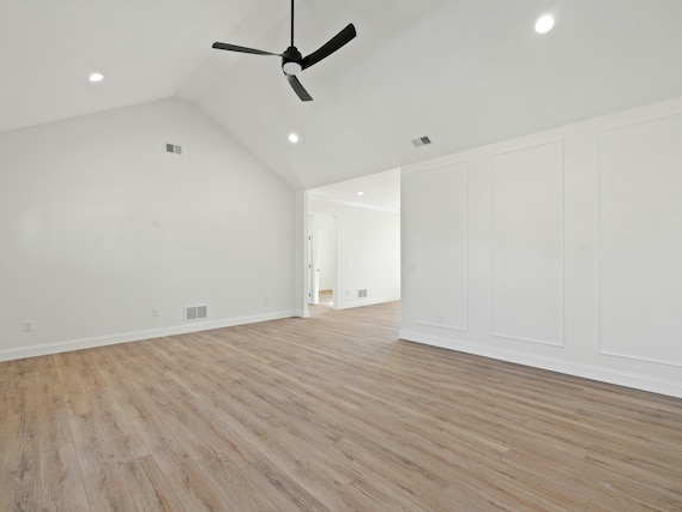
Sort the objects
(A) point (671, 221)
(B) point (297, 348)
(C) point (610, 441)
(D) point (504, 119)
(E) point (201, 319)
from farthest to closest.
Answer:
(E) point (201, 319) > (B) point (297, 348) > (D) point (504, 119) > (A) point (671, 221) > (C) point (610, 441)

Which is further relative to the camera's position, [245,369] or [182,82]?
[182,82]

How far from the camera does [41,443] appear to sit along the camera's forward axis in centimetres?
238

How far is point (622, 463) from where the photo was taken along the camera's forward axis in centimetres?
229

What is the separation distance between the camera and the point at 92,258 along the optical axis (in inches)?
193

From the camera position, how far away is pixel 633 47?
3080 mm

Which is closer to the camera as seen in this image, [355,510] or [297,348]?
[355,510]

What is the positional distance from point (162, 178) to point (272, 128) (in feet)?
6.41

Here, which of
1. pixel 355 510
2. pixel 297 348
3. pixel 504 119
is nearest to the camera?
pixel 355 510

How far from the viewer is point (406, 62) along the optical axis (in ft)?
12.4

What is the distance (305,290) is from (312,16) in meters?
4.93

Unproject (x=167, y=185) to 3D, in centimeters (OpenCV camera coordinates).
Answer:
(-284, -115, 566)

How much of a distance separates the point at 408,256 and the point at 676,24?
353cm

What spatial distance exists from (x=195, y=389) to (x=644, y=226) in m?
4.63

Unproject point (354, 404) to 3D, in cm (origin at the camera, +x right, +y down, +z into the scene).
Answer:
(11, 129, 309)

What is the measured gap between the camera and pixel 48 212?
14.9ft

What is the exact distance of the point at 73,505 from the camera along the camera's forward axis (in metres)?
1.78

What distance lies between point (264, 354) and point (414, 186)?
3.23 m

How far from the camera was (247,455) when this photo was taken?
90.0 inches

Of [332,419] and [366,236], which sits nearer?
[332,419]

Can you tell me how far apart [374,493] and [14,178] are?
5434 mm

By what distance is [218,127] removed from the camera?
6.29 meters

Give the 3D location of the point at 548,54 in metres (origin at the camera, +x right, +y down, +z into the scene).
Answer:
(1.87, -1.82, 3.31)
